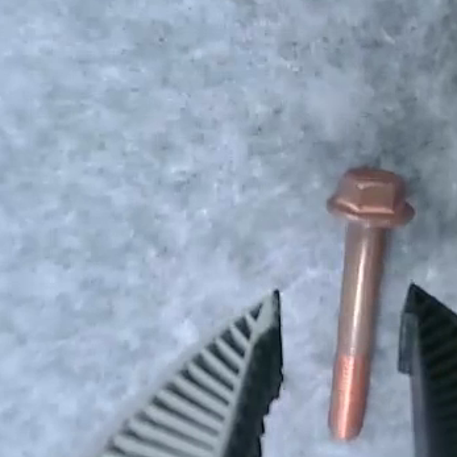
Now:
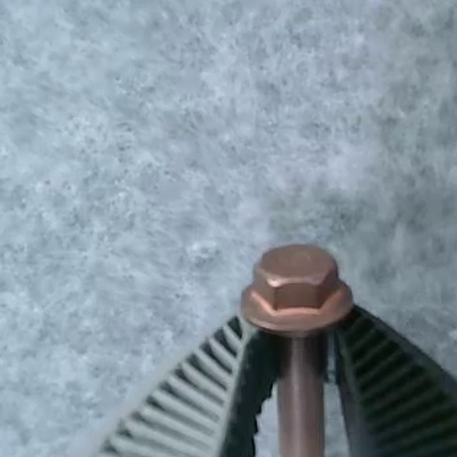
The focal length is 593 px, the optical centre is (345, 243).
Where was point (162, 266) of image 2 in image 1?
[139, 187]
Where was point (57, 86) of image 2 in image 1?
out of view
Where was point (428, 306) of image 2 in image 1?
[401, 232]
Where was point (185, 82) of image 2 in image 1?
out of view
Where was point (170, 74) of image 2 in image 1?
out of view
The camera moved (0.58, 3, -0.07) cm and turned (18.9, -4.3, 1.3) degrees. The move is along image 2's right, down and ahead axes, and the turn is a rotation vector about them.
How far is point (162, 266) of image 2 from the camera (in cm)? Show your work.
Same point in image 1: (139, 187)
Lens distortion: small
Corrected for the turn = (139, 187) rotated by (-18.9, 4.3, -1.3) degrees = (185, 389)
Shift in y = 389 - 266 = 123 px
Pixels from centre = 389 - 243 = 146 px
Depth = (focal length * move down - pixels from centre * move ahead) / shift = (593 * 3 - 146 * (-0.07)) / 123 = (1779 - (-10.22)) / 123 = 1789.22 / 123 = 14.5 cm
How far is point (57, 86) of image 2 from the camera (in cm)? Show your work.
Same point in image 1: out of view, so can't triangulate
Depth by eye ~ 14.9 cm
